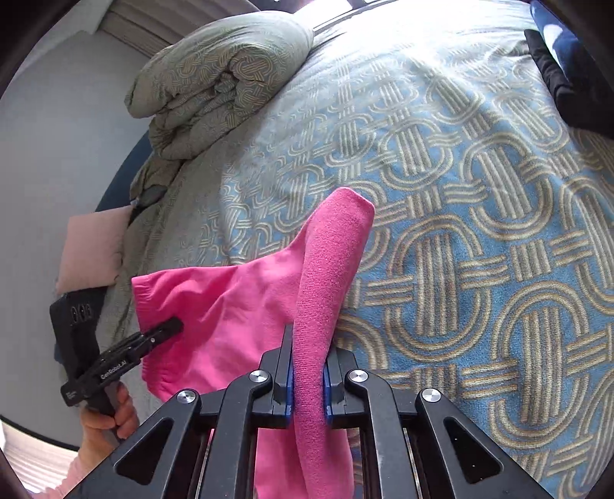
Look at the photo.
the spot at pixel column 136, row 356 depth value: 17.3 cm.
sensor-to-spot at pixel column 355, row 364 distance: 8.8 cm.
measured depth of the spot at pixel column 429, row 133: 16.4 cm.
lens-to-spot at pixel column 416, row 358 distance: 11.7 cm.
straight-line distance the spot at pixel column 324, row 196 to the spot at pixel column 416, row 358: 16.5 cm.
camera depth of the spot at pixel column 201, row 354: 20.4 cm.
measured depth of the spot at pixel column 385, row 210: 16.9 cm.
